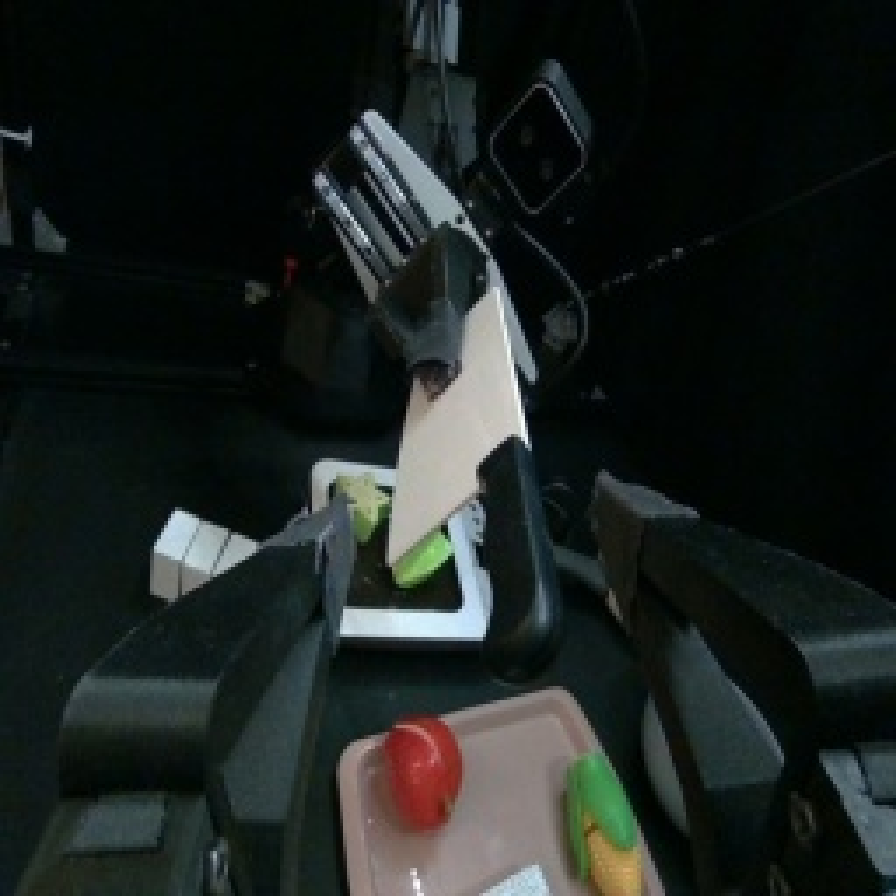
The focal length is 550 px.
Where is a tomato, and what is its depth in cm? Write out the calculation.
Pixel: (421, 771)
Edge pixels: (386, 775), (460, 775)
Span in the image = 460 − 386 = 74 px
Physical span ≈ 4.7 cm
Distance = focal length × physical span / span in the image = 550 × 4.7 / 74 = 34.9 cm
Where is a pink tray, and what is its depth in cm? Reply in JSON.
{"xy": [488, 743], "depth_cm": 41.3}
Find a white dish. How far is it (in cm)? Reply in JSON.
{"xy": [393, 589], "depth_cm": 42.3}
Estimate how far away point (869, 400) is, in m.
0.488
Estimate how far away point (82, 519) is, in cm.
39.4
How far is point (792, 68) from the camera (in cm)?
48.7
